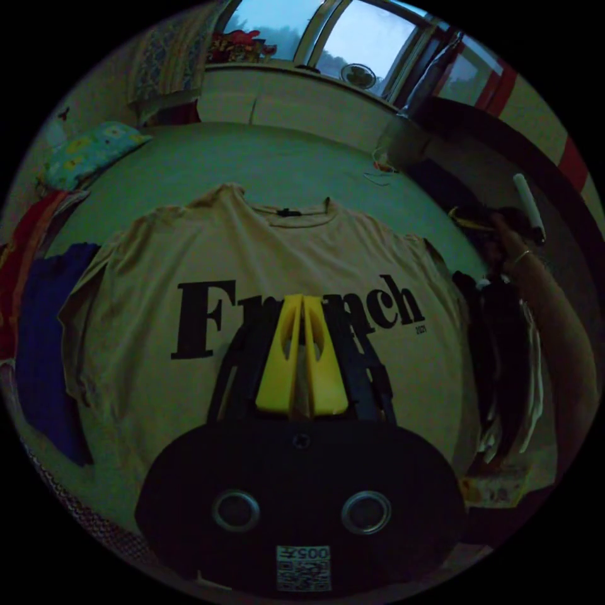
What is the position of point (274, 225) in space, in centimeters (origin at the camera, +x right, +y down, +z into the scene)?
(-6.3, -16.9, 33.4)

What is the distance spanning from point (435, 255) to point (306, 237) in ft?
1.558

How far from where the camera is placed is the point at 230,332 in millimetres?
233

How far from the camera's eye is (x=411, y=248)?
1.504ft

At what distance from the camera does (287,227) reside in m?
0.342

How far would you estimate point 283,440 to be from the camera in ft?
0.153

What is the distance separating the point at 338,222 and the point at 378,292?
19.1 centimetres

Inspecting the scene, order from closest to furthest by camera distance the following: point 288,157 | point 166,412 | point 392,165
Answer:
point 166,412 → point 288,157 → point 392,165

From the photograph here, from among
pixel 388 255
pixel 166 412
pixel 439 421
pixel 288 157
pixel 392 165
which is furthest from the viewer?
pixel 392 165

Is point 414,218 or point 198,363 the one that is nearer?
point 198,363

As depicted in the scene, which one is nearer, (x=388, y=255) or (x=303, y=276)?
(x=303, y=276)

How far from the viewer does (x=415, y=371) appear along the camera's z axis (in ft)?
0.941

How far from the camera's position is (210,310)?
23.6 centimetres

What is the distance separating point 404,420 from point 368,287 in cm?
25.9

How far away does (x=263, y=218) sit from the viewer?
0.335 meters

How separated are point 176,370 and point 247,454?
21.4 cm

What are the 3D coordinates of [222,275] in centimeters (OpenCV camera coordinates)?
(-13.2, -5.3, 26.2)

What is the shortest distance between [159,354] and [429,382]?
0.465 metres

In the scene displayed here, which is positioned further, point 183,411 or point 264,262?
point 264,262

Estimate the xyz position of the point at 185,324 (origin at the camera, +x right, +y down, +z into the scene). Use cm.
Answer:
(-16.8, 2.3, 21.5)

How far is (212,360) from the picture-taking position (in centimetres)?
21.0

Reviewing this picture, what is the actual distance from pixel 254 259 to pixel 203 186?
0.299m

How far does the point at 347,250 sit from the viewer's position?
1.195 ft
